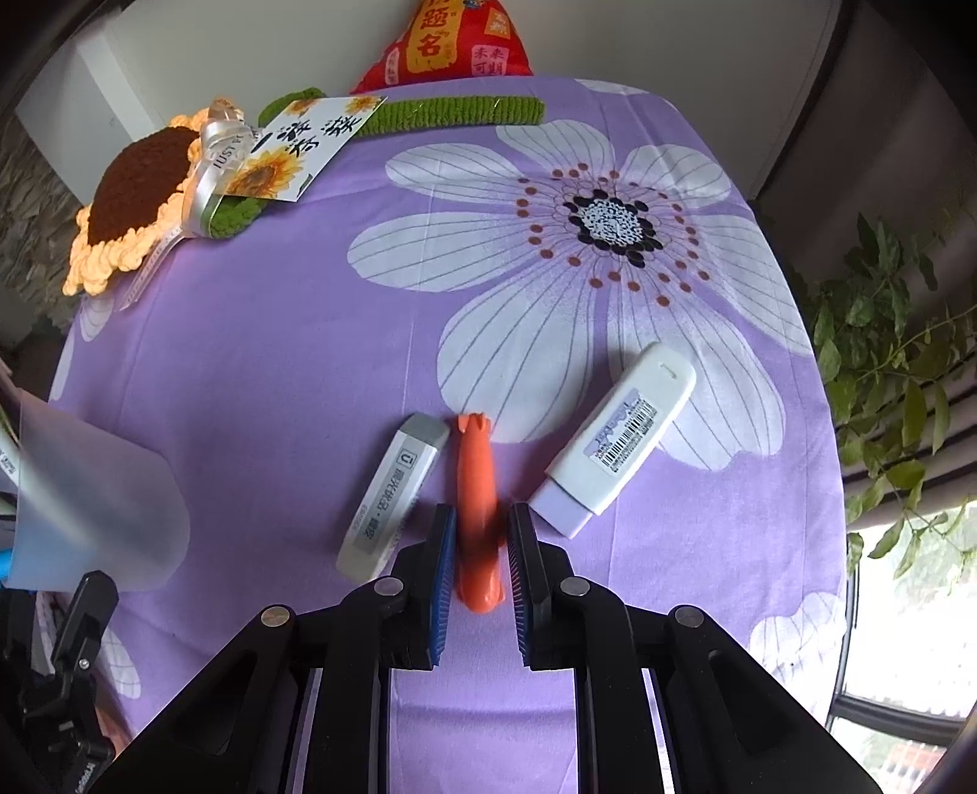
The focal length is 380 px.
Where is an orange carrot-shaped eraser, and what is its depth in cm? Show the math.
Location: (473, 463)
Edge pixels: (479, 413), (479, 614)
Apparent span = 614 − 413 = 201 px
True span ≈ 7.0 cm
Depth = focal length × true span / apparent span = 380 × 7.0 / 201 = 13.2 cm
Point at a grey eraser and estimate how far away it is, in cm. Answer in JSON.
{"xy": [394, 495], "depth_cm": 12.2}
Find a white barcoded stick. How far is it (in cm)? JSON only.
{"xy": [617, 442], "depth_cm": 11.8}
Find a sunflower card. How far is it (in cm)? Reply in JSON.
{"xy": [305, 146], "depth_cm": 17.0}
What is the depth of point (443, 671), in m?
0.110
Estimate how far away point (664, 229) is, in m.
0.166
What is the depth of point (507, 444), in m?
0.136
